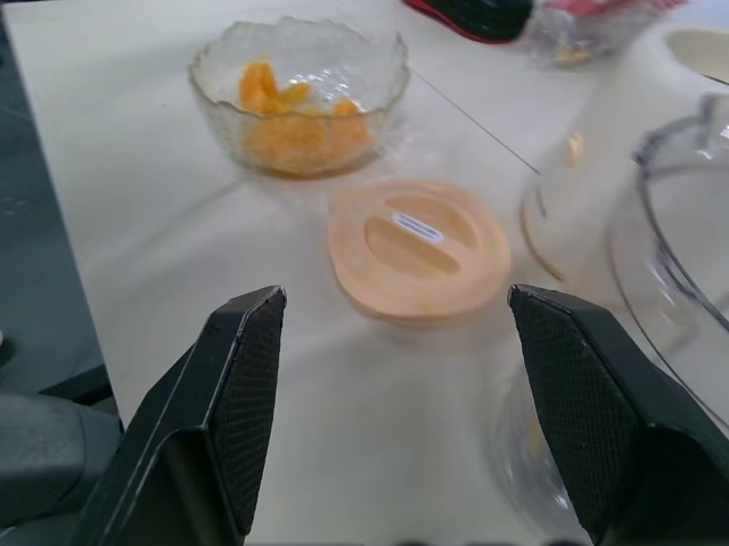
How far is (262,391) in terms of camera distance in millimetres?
81

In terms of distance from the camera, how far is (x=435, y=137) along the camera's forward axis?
1.384 feet

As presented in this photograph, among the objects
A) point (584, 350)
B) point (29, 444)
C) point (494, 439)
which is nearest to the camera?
point (584, 350)

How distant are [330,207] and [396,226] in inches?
2.73

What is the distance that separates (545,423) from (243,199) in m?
0.30

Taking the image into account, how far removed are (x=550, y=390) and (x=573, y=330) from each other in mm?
15

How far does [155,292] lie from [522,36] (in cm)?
52.8

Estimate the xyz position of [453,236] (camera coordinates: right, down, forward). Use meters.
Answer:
(0.065, -0.026, 0.311)

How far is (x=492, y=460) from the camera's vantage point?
0.794 feet

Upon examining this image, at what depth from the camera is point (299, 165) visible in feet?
1.15

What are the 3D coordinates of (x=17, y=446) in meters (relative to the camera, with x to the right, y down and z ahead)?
(-0.256, 0.130, 0.333)

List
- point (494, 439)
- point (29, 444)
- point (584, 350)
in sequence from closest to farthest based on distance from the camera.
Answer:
point (584, 350)
point (494, 439)
point (29, 444)

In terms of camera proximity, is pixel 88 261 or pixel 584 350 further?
pixel 88 261

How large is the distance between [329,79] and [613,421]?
42.5cm

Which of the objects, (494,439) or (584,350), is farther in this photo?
(494,439)

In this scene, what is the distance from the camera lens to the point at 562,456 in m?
0.08

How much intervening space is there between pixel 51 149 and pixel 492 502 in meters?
0.41

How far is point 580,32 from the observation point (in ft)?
1.68

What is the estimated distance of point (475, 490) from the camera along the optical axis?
9.11 inches

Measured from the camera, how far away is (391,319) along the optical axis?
28.9cm

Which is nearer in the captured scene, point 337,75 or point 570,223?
point 570,223

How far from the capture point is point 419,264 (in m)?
0.30

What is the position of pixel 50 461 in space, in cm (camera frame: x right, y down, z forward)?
(-24.3, 14.9, 35.0)
